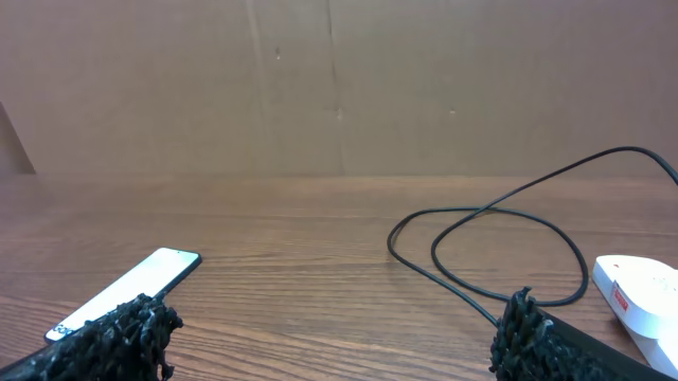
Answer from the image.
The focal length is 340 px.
How far does the hand need to go straight ahead to be even with the white adapter? Use a full sentence.
To be level with the white adapter, the gripper must still advance 0.162 m.

Determine if the phone is positioned left of the end effector.
Yes

sideways move needed to align with the white adapter? Use a full sentence.
I need to move sideways to line up with the white adapter, and the move is 0.253 m to the right.

